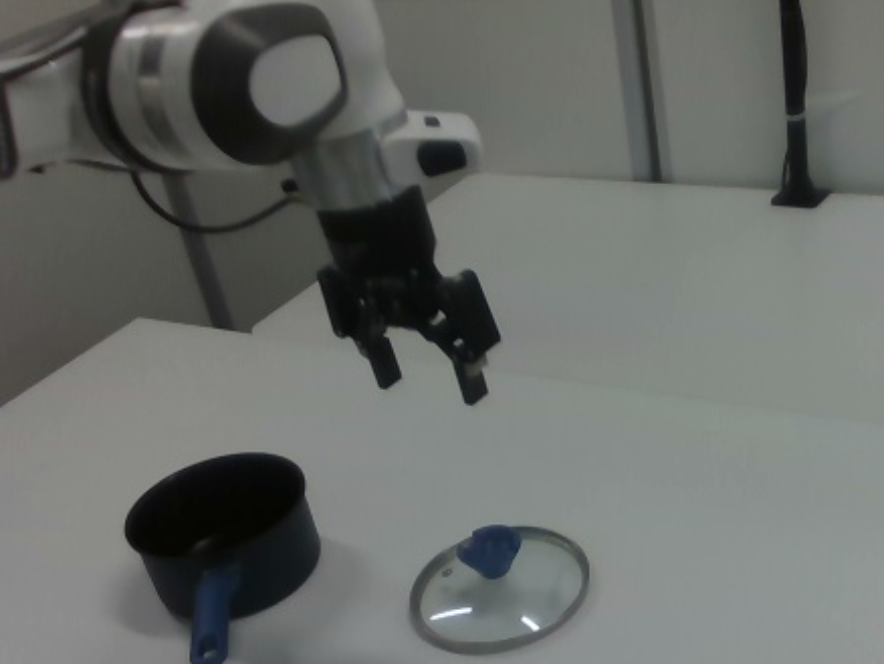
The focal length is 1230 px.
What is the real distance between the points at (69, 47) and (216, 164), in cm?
12.0
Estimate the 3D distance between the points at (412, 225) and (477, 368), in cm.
11.7
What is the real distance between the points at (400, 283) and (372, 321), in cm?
5.2
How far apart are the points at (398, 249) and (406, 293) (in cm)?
4.1
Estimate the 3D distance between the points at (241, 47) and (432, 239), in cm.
21.2
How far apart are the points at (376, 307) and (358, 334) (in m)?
0.047
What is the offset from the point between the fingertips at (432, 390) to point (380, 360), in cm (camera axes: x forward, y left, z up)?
0.9, 4.3, 2.4
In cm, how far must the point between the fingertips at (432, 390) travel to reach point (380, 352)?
5.3
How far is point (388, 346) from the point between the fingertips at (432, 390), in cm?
5.3
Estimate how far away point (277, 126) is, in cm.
72.6
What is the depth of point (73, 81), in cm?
74.5
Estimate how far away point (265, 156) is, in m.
0.738
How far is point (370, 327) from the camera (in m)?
0.928
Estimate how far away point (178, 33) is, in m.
0.710
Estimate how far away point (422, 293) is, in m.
0.877
